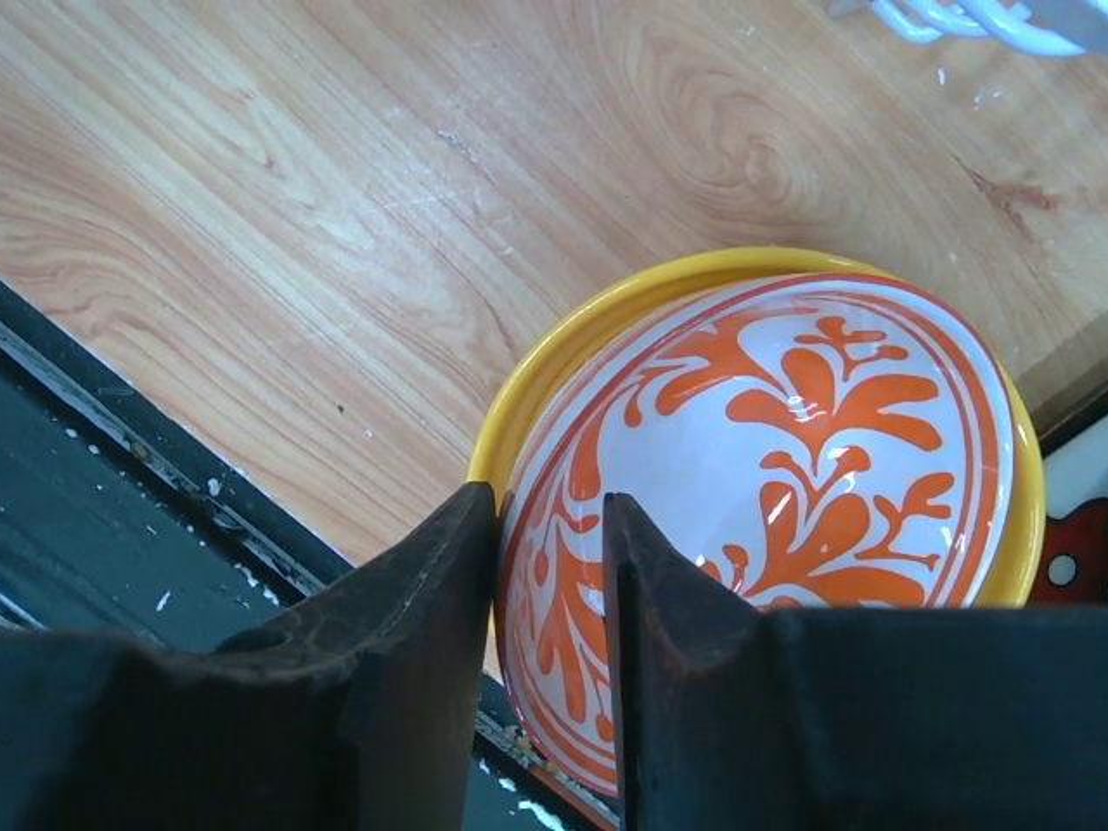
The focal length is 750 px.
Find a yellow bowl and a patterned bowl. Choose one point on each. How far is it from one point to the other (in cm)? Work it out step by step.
Yellow bowl: at (677, 277), depth ≈ 15.4 cm
Patterned bowl: at (795, 407), depth ≈ 14.4 cm
Offset across the image ≈ 3.4 cm
Depth offset = 15.4 − 14.4 = 1.0 cm
Total distance = √(offset across the image² + depth offset²) = √(3.4² + 1.0²) = 3.5 cm
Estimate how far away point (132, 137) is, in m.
0.201
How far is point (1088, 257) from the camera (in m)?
0.190
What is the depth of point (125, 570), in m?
0.237
